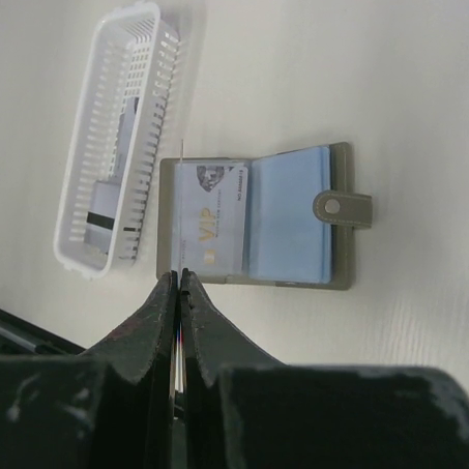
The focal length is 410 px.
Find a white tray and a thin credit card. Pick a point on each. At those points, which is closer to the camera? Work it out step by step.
White tray: pixel (134, 45), depth: about 45.5 cm
Thin credit card: pixel (212, 186), depth: about 33.2 cm
Compare the depths: 33.2 < 45.5
Closer: thin credit card
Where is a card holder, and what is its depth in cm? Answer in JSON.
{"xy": [346, 209], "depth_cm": 25.9}
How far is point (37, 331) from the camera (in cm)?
53.9
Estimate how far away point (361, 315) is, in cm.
27.0
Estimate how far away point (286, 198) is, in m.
0.301
